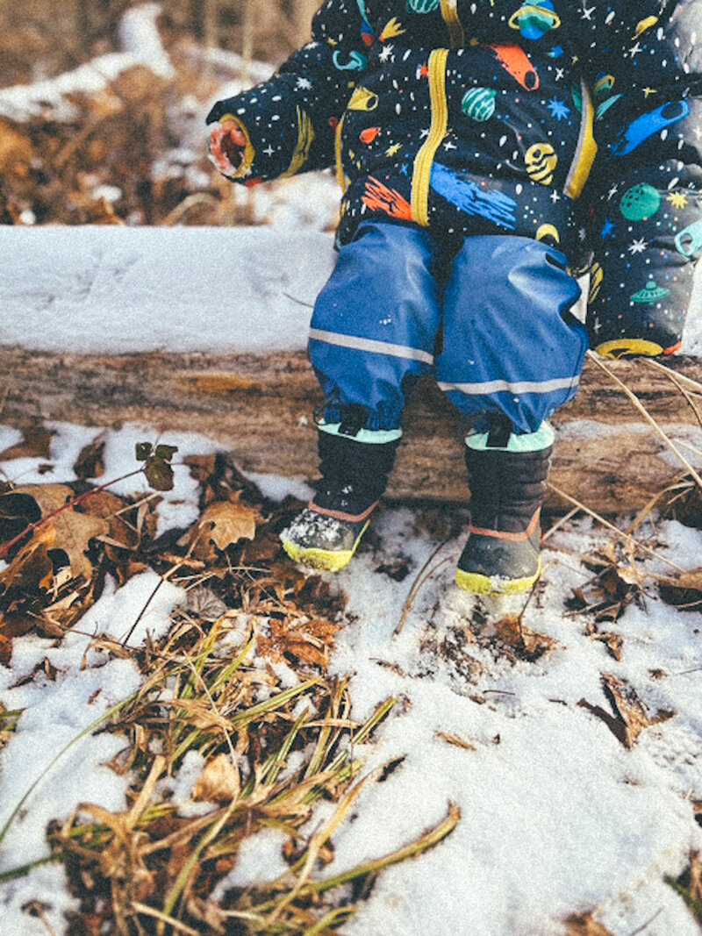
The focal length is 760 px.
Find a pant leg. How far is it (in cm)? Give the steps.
Location: (377, 323)
Endpoints: (364, 428), (397, 225)
Size in pixels = sqrt((397 - 364)^2 + (428 - 225)^2) = 206 px
Real size: about 21.0 cm
Distance = focal length * real size / size in pixels = 760 * 21.0 / 206 = 77.5 cm
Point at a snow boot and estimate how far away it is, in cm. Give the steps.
Location: (505, 513)
Endpoints: (493, 594), (516, 436)
Size in pixels = sqrt((516 - 493)^2 + (594 - 436)^2) = 160 px
Real size: about 17.1 cm
Distance = focal length * real size / size in pixels = 760 * 17.1 / 160 = 81.2 cm
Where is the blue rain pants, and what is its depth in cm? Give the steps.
Location: (447, 327)
Endpoints: (311, 320), (585, 335)
Size in pixels = sqrt((585 - 311)^2 + (335 - 320)^2) = 274 px
Real size: about 27.8 cm
Distance = focal length * real size / size in pixels = 760 * 27.8 / 274 = 77.1 cm
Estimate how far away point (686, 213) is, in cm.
75.3
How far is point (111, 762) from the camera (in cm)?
65.2
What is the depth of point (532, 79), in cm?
79.4
